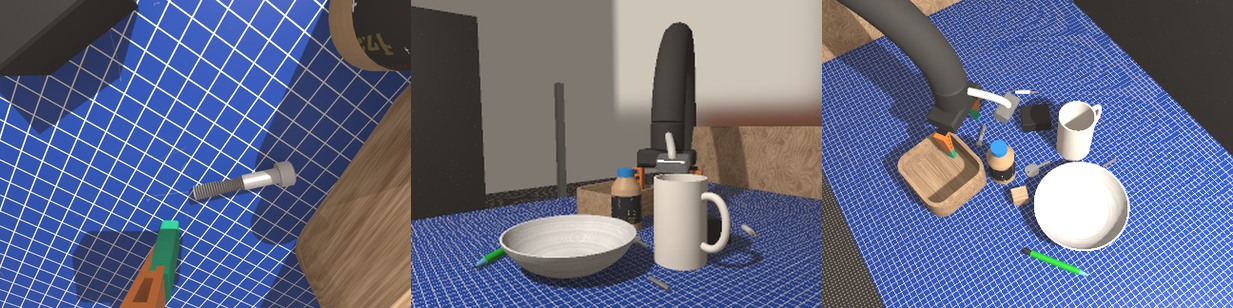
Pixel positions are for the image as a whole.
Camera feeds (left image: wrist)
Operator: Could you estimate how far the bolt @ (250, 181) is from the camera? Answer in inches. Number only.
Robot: 4.1
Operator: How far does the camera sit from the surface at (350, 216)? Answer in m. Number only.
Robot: 0.101
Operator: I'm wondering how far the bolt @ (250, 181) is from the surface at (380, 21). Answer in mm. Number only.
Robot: 74
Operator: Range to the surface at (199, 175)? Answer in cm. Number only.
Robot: 11.4
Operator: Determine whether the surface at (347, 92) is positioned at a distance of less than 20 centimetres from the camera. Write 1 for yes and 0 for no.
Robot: 1
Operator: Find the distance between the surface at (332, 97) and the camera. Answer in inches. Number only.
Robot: 3.9
